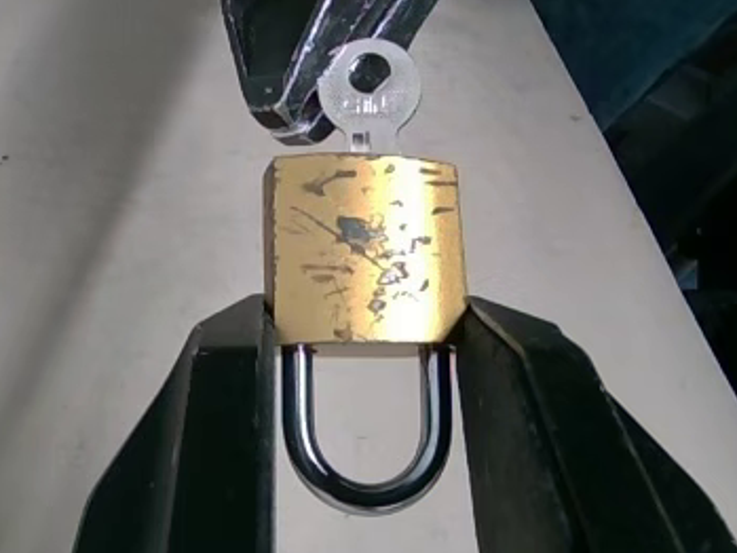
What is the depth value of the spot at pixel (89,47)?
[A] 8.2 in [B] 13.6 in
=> [A]
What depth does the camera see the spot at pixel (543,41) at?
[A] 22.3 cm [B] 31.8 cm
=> [B]
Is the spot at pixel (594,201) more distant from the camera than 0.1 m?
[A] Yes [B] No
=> [A]
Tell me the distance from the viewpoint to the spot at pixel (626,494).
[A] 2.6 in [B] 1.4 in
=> [A]
